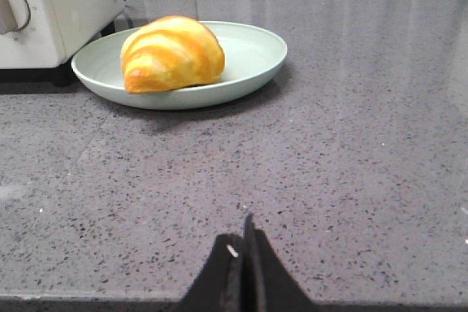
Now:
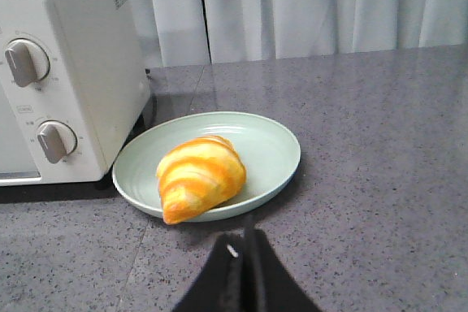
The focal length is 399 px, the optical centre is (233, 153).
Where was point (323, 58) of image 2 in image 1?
out of view
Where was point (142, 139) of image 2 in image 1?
[111, 40]
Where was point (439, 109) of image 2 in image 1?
[437, 33]
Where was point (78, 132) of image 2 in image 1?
[31, 1]
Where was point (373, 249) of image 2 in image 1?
[364, 136]
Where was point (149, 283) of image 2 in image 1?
[105, 160]
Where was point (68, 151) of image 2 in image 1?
[19, 25]
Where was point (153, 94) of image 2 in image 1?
[129, 17]
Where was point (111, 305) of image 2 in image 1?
[57, 177]
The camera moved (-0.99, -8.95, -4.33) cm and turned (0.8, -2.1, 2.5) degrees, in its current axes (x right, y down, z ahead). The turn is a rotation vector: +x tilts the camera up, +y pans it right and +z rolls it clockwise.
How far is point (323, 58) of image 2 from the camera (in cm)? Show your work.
In image 1: out of view, so can't triangulate
Estimated depth ≈ 71.8 cm
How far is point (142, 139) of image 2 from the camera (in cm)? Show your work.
In image 1: (111, 40)
Lens distortion: small
Corrected for the turn = (111, 40) rotated by (-0.8, 2.1, -2.5) degrees = (123, 52)
Disparity in y = 52 − 139 = -87 px
Pixels from centre = 52 − 153 = -101 px
Depth = (focal length × move down − pixels from centre × move ahead) / disparity = (399 × (-8.95) − (-101) × (-4.33)) / (-87) = (-3571.05 − 437.33) / (-87) = -4008.38 / (-87) = 46.1 cm
